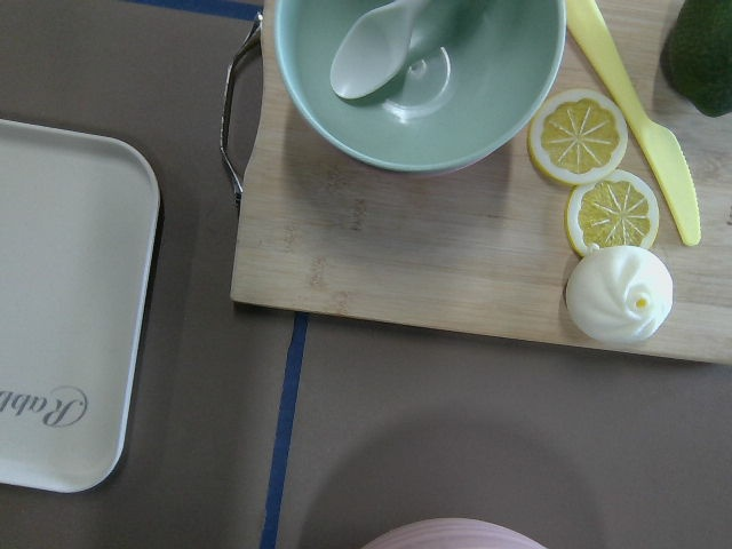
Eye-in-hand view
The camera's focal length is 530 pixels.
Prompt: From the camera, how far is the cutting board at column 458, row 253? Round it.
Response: roughly 32 cm

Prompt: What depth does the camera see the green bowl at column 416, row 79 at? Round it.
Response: roughly 30 cm

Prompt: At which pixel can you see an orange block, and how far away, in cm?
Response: I can't spot any orange block.

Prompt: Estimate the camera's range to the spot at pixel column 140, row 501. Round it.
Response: roughly 34 cm

